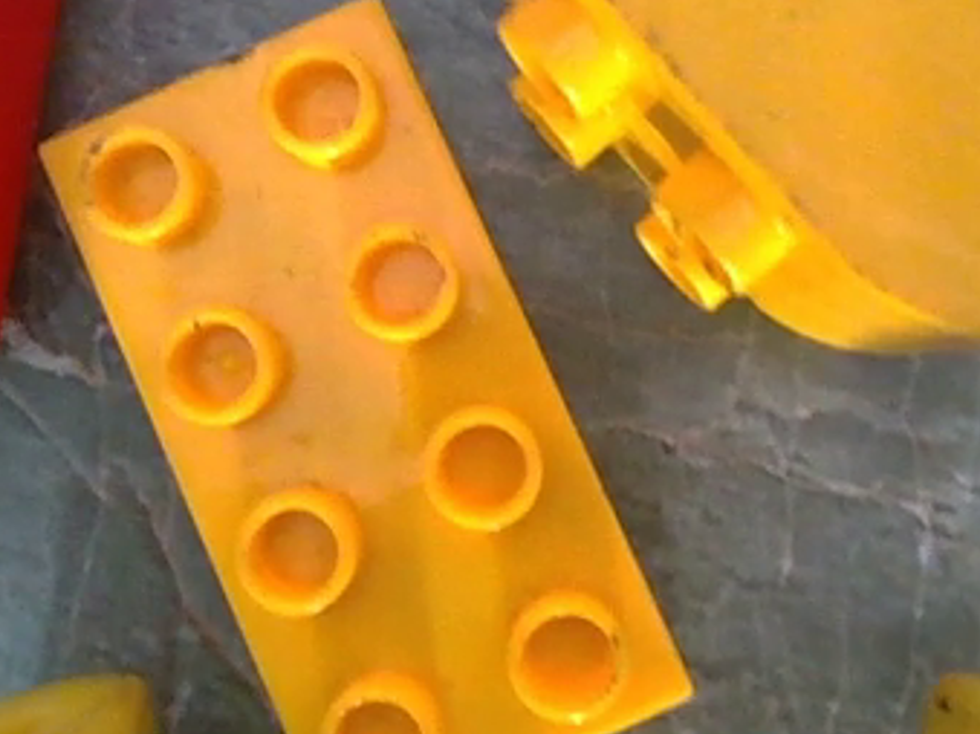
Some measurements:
With image x growing to the right, if the target is the yellow half-round lego seen at (810, 99) and the gripper is at the yellow eight-stud lego seen at (368, 414), is the error (target x minus gripper x) positive or negative? positive
Rotate the picture so its right edge becomes the top. Is the yellow eight-stud lego seen at (368, 414) now above or below the yellow half-round lego seen at (810, 99)? below
